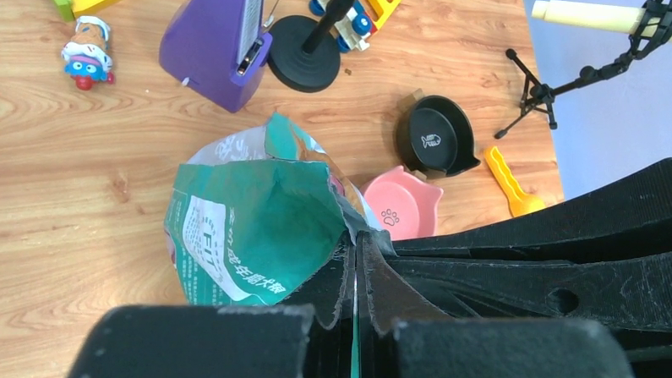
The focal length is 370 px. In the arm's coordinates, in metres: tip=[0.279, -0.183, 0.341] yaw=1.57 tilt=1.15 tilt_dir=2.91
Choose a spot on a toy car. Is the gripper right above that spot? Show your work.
Toy car: at (357, 27)
Where the gripper would land: (230, 258)
Gap right in the image ≈ 0.132 m
Gap up in the image ≈ 0.318 m
Image right, in the arm's axes = (cos(yaw), sin(yaw)) = (cos(1.57), sin(1.57)) = (0.001, 1.000)
Image up, in the arm's axes = (-sin(yaw), cos(yaw)) = (-1.000, 0.001)
Move = gap right * image right + gap up * image up = 0.132 * (0.001, 1.000) + 0.318 * (-1.000, 0.001) = (-0.318, 0.132) m
New position = tip + move = (0.279, -0.183) + (-0.318, 0.132) = (-0.039, -0.051) m
Length of the move = sqrt((-0.318)^2 + 0.132^2) = 0.344 m
Lined up (within 0.02 m)? 0.344 >= 0.02, so no
